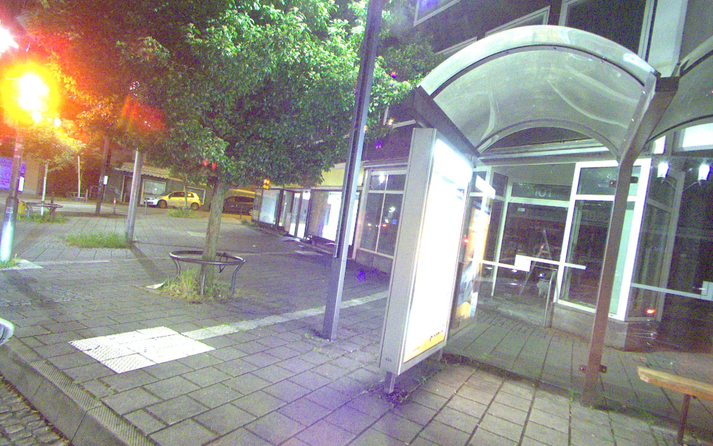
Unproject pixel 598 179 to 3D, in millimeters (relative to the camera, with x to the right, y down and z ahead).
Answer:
(4953, -1059, 7543)

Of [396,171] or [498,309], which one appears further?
[396,171]

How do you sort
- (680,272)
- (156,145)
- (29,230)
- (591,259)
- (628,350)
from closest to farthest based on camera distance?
(156,145)
(628,350)
(680,272)
(29,230)
(591,259)

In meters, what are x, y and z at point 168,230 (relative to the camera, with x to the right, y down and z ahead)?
(-7.75, -0.10, 14.94)

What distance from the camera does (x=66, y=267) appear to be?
681 cm

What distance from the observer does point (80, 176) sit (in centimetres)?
2560

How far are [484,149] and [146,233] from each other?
42.2ft

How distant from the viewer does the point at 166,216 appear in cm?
2145

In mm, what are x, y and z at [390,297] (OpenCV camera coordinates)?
(669, 1280, 7567)

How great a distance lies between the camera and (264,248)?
1306cm

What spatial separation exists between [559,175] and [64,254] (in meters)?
11.0

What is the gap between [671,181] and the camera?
6558 millimetres

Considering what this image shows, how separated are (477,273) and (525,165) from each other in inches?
97.7

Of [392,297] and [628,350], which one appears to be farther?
[392,297]

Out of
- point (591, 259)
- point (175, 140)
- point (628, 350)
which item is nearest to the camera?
point (175, 140)

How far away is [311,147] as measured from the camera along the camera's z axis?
7331 millimetres

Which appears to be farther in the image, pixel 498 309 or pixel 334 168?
pixel 498 309

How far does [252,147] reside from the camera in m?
5.27

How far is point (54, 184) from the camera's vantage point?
32.3 metres

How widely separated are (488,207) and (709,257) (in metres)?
3.84

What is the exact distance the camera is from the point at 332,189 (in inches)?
560

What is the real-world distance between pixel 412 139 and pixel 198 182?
3655mm

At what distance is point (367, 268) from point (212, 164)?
22.9ft
